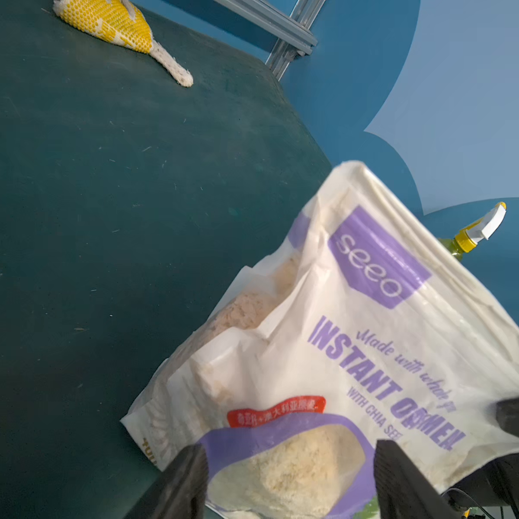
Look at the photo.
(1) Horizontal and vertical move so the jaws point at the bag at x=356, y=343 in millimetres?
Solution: 22 millimeters to the right, 25 millimeters up.
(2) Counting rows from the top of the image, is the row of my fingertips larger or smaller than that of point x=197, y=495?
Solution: Smaller.
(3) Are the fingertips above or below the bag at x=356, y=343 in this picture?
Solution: Below.
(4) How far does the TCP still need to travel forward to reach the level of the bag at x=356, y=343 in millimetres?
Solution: Approx. 18 millimeters.
